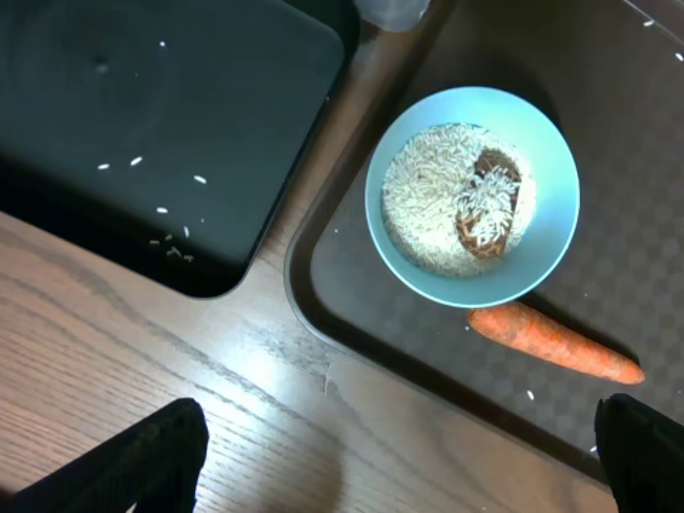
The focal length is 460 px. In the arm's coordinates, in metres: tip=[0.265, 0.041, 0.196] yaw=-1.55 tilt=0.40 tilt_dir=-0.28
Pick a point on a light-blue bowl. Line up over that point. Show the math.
Light-blue bowl: pixel (486, 107)
Spot straight below the gripper: (360, 286)
Error right in the picture ≈ 0.070 m
Error up in the picture ≈ 0.108 m
Picture right, in the arm's axes = (cos(yaw), sin(yaw)) = (cos(-1.55), sin(-1.55)) = (0.021, -1.000)
Picture up, in the arm's axes = (-sin(yaw), cos(yaw)) = (1.000, 0.021)
Move = error right * picture right + error up * picture up = 0.070 * (0.021, -1.000) + 0.108 * (1.000, 0.021) = (0.109, -0.068) m
New position = tip + move = (0.265, 0.041) + (0.109, -0.068) = (0.374, -0.027) m
Distance to move = sqrt(0.109^2 + (-0.068)^2) = 0.128 m
Lined up already (within 0.02 m)? 0.128 >= 0.02, so no
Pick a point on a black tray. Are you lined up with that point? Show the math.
Black tray: pixel (134, 109)
Spot straight below the gripper: (360, 286)
Error right in the picture ≈ -0.136 m
Error up in the picture ≈ 0.108 m
Picture right, in the arm's axes = (cos(yaw), sin(yaw)) = (cos(-1.55), sin(-1.55)) = (0.021, -1.000)
Picture up, in the arm's axes = (-sin(yaw), cos(yaw)) = (1.000, 0.021)
Move = error right * picture right + error up * picture up = -0.136 * (0.021, -1.000) + 0.108 * (1.000, 0.021) = (0.105, 0.138) m
New position = tip + move = (0.265, 0.041) + (0.105, 0.138) = (0.370, 0.179) m
Distance to move = sqrt(0.105^2 + 0.138^2) = 0.173 m
Lined up (within 0.02 m)? 0.173 >= 0.02, so no
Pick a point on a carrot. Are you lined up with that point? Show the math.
Carrot: pixel (508, 322)
Spot straight below the gripper: (360, 286)
Error right in the picture ≈ 0.088 m
Error up in the picture ≈ -0.018 m
Picture right, in the arm's axes = (cos(yaw), sin(yaw)) = (cos(-1.55), sin(-1.55)) = (0.021, -1.000)
Picture up, in the arm's axes = (-sin(yaw), cos(yaw)) = (1.000, 0.021)
Move = error right * picture right + error up * picture up = 0.088 * (0.021, -1.000) + (-0.018) * (1.000, 0.021) = (-0.016, -0.088) m
New position = tip + move = (0.265, 0.041) + (-0.016, -0.088) = (0.249, -0.047) m
Distance to move = sqrt((-0.016)^2 + (-0.088)^2) = 0.089 m
Lined up (within 0.02 m)? 0.089 >= 0.02, so no
